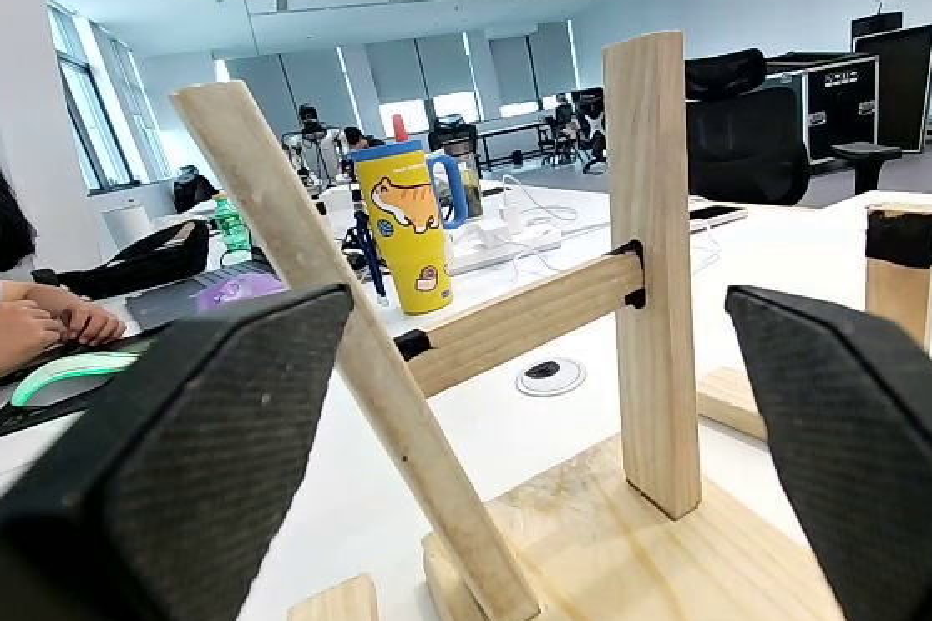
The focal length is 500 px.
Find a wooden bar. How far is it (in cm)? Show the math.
Position in the image: (642, 69)
Opposite edges: (642, 37), (661, 509)
Span in pixels = √((661 - 642)² + (509 - 37)²) = 472 px
True span ≈ 20.8 cm
Distance = focal length × true span / span in pixels = 500 × 20.8 / 472 = 22.0 cm
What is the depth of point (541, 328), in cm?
20.5
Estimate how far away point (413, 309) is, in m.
0.628
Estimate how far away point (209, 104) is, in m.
0.137
